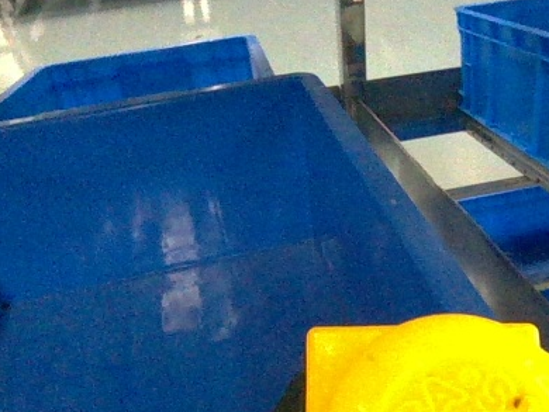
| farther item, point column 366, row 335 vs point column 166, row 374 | Point column 166, row 374 |
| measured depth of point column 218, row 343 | 47.8 cm |
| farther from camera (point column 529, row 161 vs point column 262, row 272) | Point column 529, row 161 |
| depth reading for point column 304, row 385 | 8.4 cm |
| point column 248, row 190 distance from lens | 55.0 cm |
